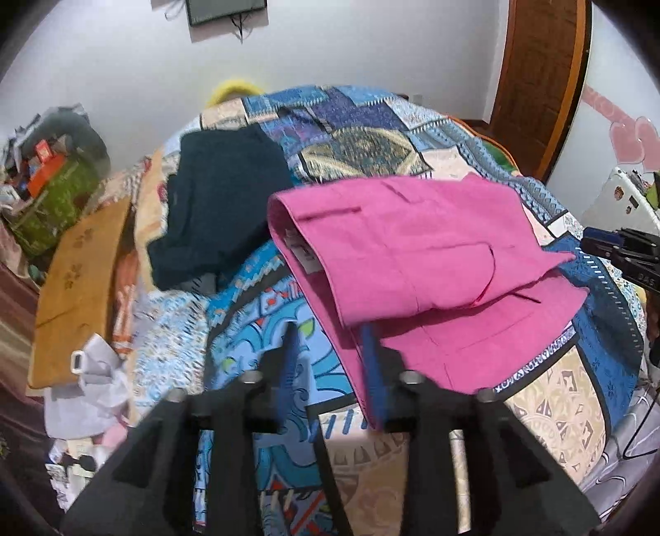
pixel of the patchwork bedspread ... (371, 149)
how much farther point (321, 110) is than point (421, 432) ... 55.6 cm
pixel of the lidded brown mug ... not in the image
